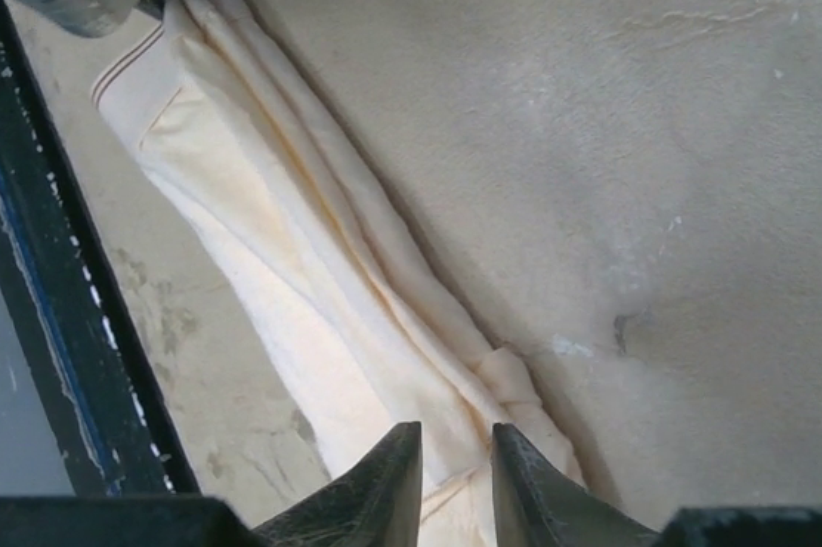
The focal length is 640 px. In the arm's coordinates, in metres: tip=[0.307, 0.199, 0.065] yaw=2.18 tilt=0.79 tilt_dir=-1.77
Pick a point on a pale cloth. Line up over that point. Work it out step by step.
Pale cloth: pixel (383, 355)
Going straight down, the gripper lands at: (563, 362)
Offset right in the image ≈ -0.049 m
Offset up in the image ≈ 0.000 m
Image right, in the arm's axes = (cos(yaw), sin(yaw)) = (cos(2.18), sin(2.18)) = (-0.572, 0.820)
Image up, in the arm's axes = (-sin(yaw), cos(yaw)) = (-0.820, -0.572)
Move = offset right · image right + offset up · image up = -0.049 · (-0.572, 0.820) + 0.000 · (-0.820, -0.572) = (0.028, -0.040) m
Target = tip + move = (0.307, 0.199) + (0.028, -0.040) = (0.335, 0.159) m
Distance to move = √(0.028² + (-0.040)²) = 0.049 m
Lined up to begin with (within 0.02 m)? 0.049 ≥ 0.02, so no
